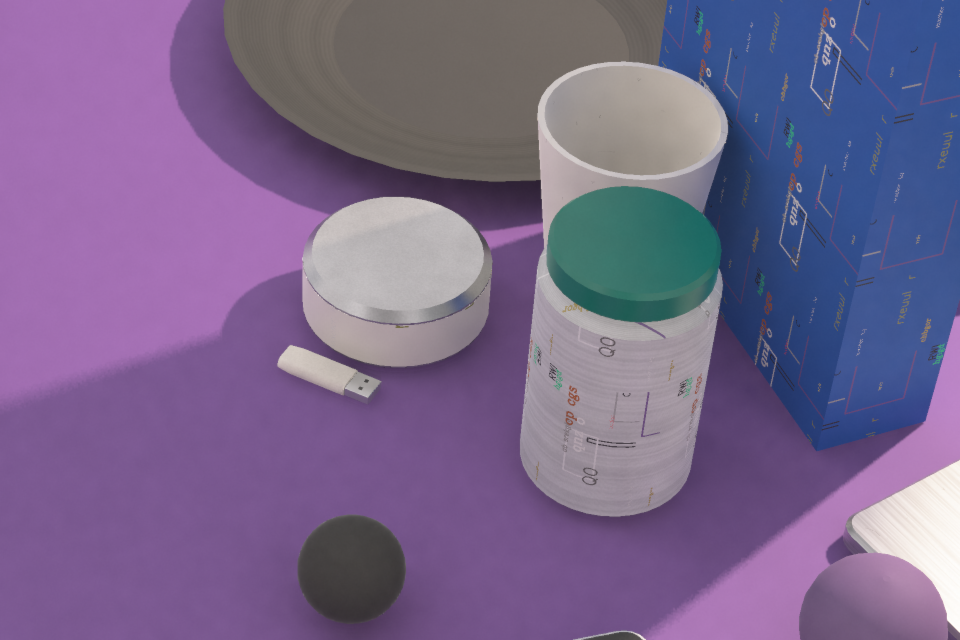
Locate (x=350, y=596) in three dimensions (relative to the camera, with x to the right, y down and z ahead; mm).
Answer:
(-50, 106, 838)

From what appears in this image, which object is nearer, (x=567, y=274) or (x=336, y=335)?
(x=567, y=274)

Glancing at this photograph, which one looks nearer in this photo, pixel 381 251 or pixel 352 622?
pixel 352 622

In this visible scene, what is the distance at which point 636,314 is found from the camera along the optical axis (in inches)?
32.77

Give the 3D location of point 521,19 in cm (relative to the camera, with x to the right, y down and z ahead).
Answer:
(2.2, -16.0, 116.6)

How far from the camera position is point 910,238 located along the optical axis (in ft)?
2.87

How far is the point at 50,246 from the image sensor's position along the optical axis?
1018 mm

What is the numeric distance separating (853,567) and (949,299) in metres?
0.14

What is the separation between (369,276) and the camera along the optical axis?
96.3 cm

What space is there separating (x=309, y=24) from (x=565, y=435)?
13.87 inches

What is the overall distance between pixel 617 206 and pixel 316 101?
0.27 metres

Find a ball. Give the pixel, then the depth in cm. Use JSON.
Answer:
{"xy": [351, 569], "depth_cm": 83.7}

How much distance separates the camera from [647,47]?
1.15 metres

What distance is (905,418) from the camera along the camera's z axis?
0.96 m

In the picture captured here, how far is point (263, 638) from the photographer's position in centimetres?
85.7

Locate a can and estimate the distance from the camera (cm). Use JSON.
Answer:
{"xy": [396, 282], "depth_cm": 96.1}

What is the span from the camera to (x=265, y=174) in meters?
1.06

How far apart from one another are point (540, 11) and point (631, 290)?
14.85 inches

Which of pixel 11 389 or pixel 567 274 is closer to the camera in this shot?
pixel 567 274
